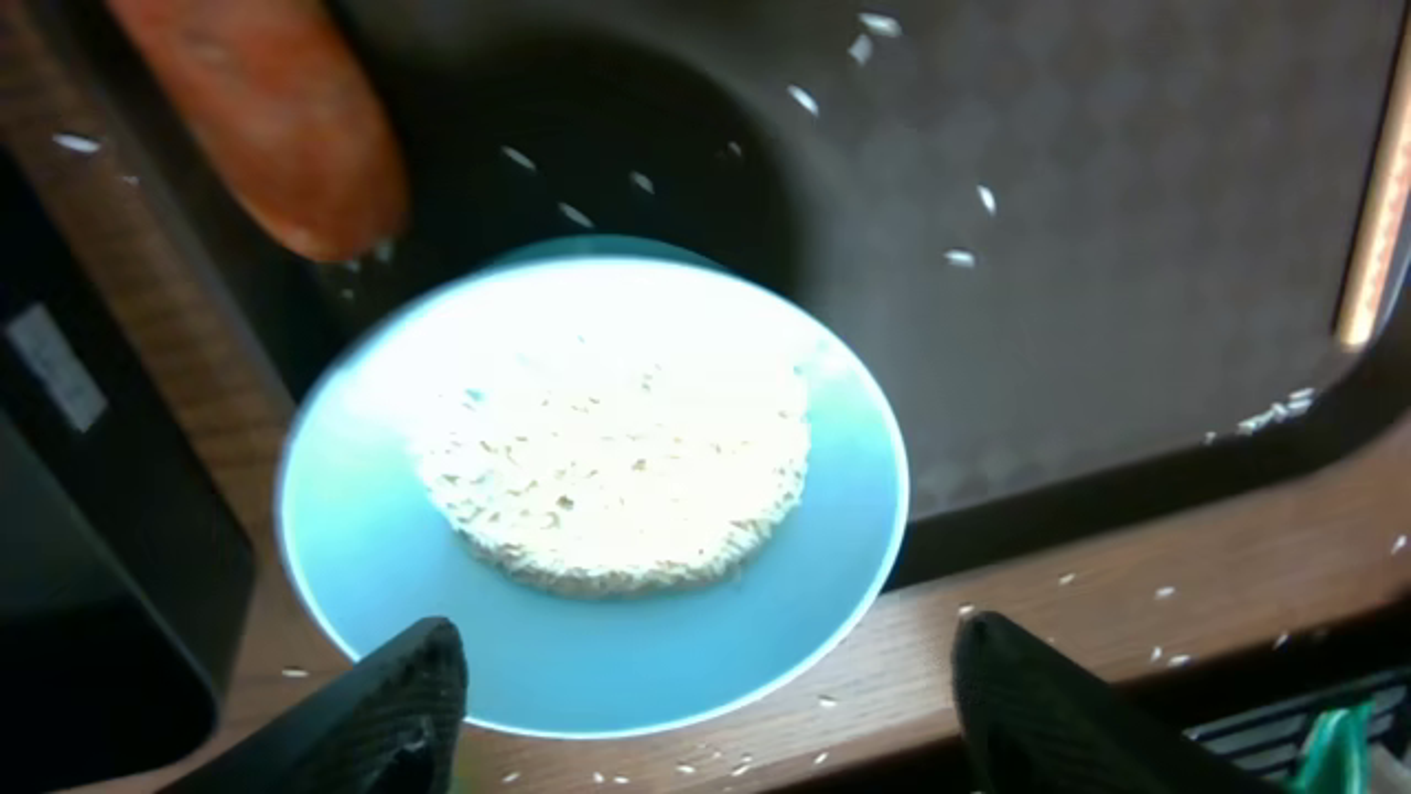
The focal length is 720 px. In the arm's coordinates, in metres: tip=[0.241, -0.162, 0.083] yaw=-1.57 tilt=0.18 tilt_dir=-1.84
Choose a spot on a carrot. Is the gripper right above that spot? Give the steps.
Carrot: at (252, 65)
Going straight down, the gripper lands at: (647, 379)
Offset right in the picture ≈ -0.062 m
Offset up in the picture ≈ 0.067 m
Picture right, in the arm's axes = (cos(yaw), sin(yaw)) = (cos(-1.57), sin(-1.57)) = (0.001, -1.000)
Picture up, in the arm's axes = (-sin(yaw), cos(yaw)) = (1.000, 0.001)
Move = offset right × picture right + offset up × picture up = -0.062 × (0.001, -1.000) + 0.067 × (1.000, 0.001) = (0.067, 0.062) m
Target = tip + move = (0.241, -0.162) + (0.067, 0.062) = (0.308, -0.100) m
Distance to move = √(0.067² + 0.062²) = 0.091 m
Lined up (within 0.02 m)? 0.091 ≥ 0.02, so no
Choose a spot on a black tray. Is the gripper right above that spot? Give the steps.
Black tray: at (1158, 124)
Going straight down, the gripper lands at: (647, 379)
Offset right in the picture ≈ 0.120 m
Offset up in the picture ≈ 0.053 m
Picture right, in the arm's axes = (cos(yaw), sin(yaw)) = (cos(-1.57), sin(-1.57)) = (0.001, -1.000)
Picture up, in the arm's axes = (-sin(yaw), cos(yaw)) = (1.000, 0.001)
Move = offset right × picture right + offset up × picture up = 0.120 × (0.001, -1.000) + 0.053 × (1.000, 0.001) = (0.053, -0.120) m
Target = tip + move = (0.241, -0.162) + (0.053, -0.120) = (0.294, -0.282) m
Distance to move = √(0.053² + (-0.120)²) = 0.131 m
Lined up (within 0.02 m)? 0.131 ≥ 0.02, so no
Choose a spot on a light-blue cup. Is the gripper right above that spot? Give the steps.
Light-blue cup: at (633, 664)
Going straight down, the gripper lands at: (647, 379)
Offset right in the picture ≈ -0.008 m
Offset up in the picture ≈ -0.070 m
Picture right, in the arm's axes = (cos(yaw), sin(yaw)) = (cos(-1.57), sin(-1.57)) = (0.001, -1.000)
Picture up, in the arm's axes = (-sin(yaw), cos(yaw)) = (1.000, 0.001)
Move = offset right × picture right + offset up × picture up = -0.008 × (0.001, -1.000) + (-0.070) × (1.000, 0.001) = (-0.070, 0.008) m
Target = tip + move = (0.241, -0.162) + (-0.070, 0.008) = (0.171, -0.154) m
Distance to move = √((-0.070)² + 0.008²) = 0.070 m
Lined up (within 0.02 m)? 0.070 ≥ 0.02, so no
